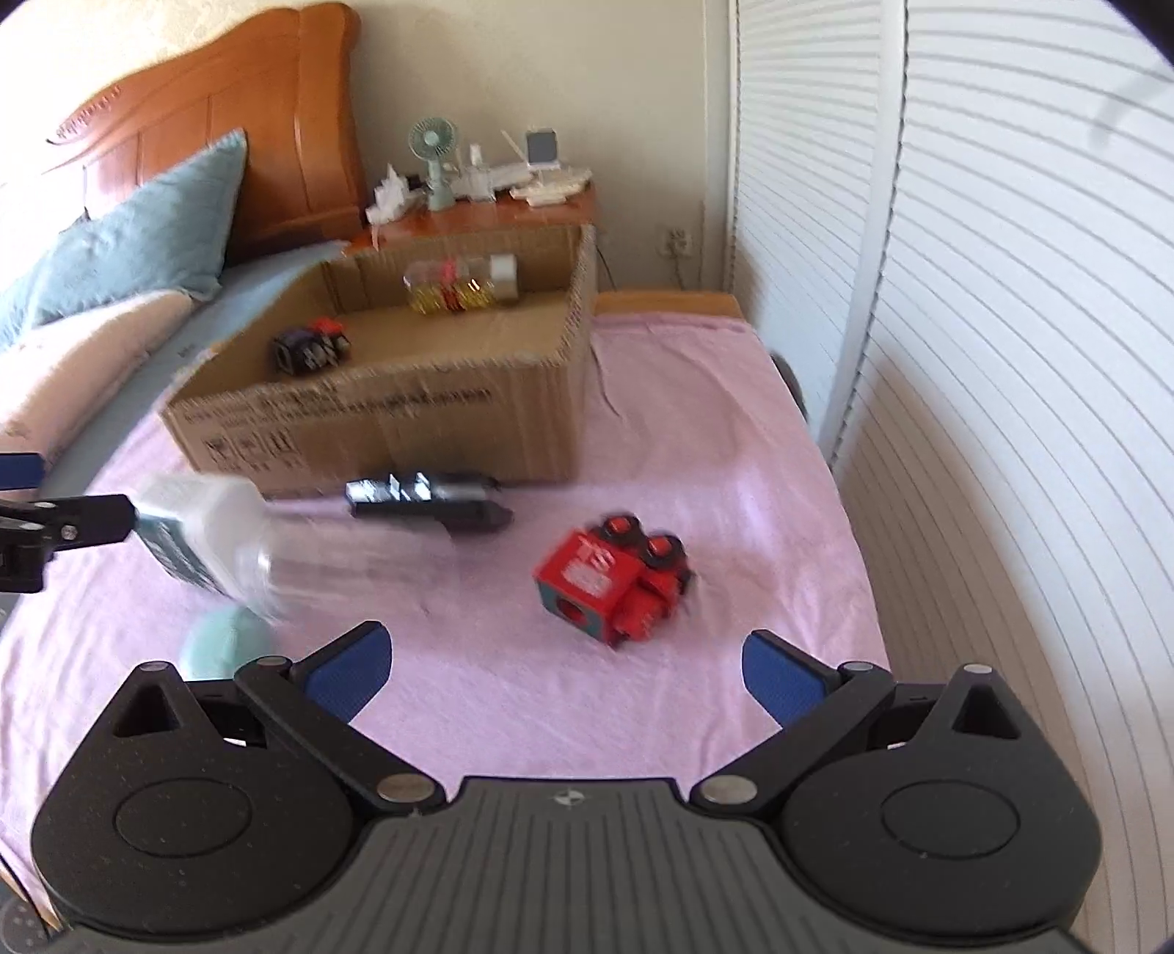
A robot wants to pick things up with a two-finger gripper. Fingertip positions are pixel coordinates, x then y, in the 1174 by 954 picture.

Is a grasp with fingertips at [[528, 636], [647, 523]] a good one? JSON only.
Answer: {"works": true}

